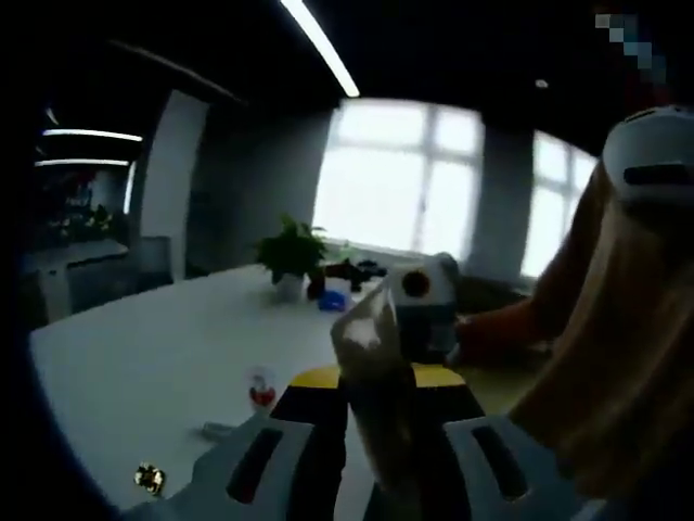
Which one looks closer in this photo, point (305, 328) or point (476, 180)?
point (305, 328)

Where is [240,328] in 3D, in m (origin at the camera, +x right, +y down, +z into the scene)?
(-0.453, 0.213, 0.695)

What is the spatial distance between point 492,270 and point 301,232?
1950mm

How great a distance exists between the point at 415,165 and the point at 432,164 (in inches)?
6.77

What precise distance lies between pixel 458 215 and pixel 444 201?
8.05 inches

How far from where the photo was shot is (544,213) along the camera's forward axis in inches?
76.07

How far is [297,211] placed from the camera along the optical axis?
2467mm

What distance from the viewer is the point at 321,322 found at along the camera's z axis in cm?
88.0

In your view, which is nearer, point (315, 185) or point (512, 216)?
point (512, 216)

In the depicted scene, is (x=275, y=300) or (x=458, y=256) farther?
(x=458, y=256)

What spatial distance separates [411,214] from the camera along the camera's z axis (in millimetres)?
2293

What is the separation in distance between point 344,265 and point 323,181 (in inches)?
56.39

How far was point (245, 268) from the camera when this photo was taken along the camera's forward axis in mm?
1416

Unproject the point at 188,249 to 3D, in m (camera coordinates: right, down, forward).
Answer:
(-2.836, -0.285, 2.769)

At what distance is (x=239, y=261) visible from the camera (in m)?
2.707

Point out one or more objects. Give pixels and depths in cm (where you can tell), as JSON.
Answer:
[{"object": "counter", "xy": [163, 347]}, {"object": "potted plant", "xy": [292, 258], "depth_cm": 100.7}, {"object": "gold wrapper", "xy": [149, 479]}]

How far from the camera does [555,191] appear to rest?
6.073ft

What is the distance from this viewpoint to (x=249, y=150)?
7.962 feet
